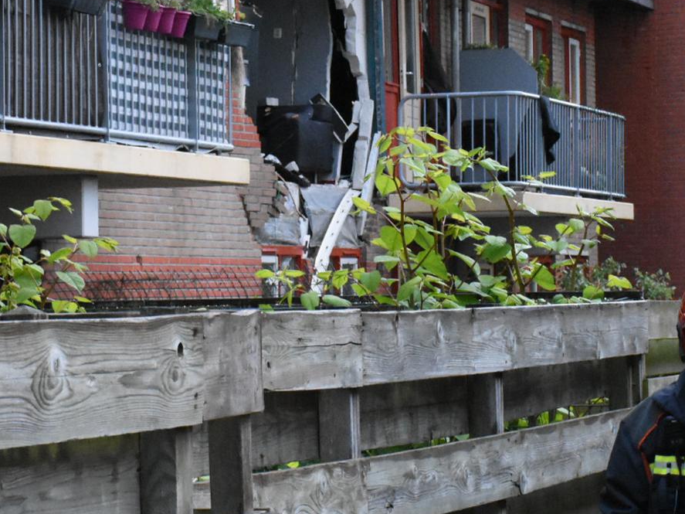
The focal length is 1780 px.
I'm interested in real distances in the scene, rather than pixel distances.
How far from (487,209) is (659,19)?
8.12 m

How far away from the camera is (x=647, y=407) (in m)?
5.42

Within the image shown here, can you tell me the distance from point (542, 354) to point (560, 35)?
65.9 feet

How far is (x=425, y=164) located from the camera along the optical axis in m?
7.82

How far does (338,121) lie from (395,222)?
1173cm

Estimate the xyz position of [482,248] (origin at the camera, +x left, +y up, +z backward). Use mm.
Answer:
(-621, 38, -7895)

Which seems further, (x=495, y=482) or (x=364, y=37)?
(x=364, y=37)

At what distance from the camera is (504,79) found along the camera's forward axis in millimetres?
22569

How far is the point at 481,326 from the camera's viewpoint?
6.79 metres

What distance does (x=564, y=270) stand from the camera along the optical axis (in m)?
9.84

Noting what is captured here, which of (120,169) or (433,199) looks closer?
(433,199)

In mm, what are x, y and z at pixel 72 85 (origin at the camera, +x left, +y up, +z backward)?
(1941, 1234, -12729)

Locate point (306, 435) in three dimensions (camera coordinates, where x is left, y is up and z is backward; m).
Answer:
(0.11, -0.56, -5.59)

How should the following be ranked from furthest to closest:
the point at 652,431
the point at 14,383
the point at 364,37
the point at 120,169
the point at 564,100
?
1. the point at 564,100
2. the point at 364,37
3. the point at 120,169
4. the point at 652,431
5. the point at 14,383

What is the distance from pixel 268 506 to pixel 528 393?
104 inches

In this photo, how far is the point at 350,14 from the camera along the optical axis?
20243mm

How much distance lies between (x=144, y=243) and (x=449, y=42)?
8.41m

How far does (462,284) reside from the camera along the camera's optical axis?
7.64 meters

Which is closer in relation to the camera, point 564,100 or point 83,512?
point 83,512

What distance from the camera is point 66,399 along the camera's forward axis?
389 centimetres

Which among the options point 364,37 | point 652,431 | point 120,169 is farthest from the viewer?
point 364,37

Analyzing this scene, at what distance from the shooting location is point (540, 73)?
24.4 m

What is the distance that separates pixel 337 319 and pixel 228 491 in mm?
910
